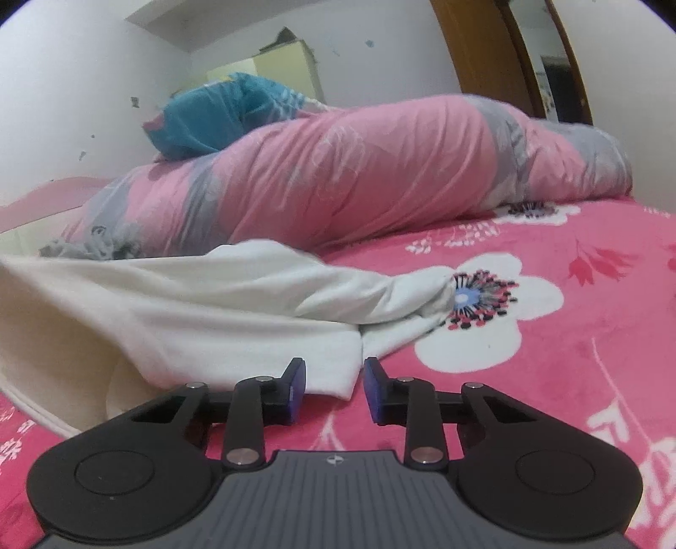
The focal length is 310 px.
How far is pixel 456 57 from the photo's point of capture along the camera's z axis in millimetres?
1594

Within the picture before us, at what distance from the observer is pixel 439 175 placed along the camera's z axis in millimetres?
518

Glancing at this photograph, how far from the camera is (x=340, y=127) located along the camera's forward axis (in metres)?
0.502

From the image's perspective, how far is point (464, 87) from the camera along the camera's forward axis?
1.687 m

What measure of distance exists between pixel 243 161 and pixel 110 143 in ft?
4.588

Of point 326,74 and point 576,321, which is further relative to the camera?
point 326,74

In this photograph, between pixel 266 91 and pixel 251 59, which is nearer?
pixel 266 91

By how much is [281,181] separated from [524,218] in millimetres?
473

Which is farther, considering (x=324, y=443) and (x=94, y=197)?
(x=94, y=197)

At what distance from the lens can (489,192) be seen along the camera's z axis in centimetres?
55.8

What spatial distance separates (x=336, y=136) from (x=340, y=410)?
1.484 feet

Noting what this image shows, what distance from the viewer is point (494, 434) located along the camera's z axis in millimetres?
60

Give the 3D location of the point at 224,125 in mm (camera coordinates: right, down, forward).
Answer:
(-259, -384, 632)

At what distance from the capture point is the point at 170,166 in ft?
1.880

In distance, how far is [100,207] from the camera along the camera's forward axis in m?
0.520

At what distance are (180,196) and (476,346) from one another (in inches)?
21.50

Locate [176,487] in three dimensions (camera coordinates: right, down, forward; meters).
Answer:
(-0.029, 0.036, 0.043)

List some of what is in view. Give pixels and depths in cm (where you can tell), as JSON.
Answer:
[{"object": "pink flowered bed sheet", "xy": [571, 371], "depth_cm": 17.2}, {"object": "teal cloth", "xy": [203, 121], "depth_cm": 58.3}, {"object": "white garment", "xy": [212, 304]}]
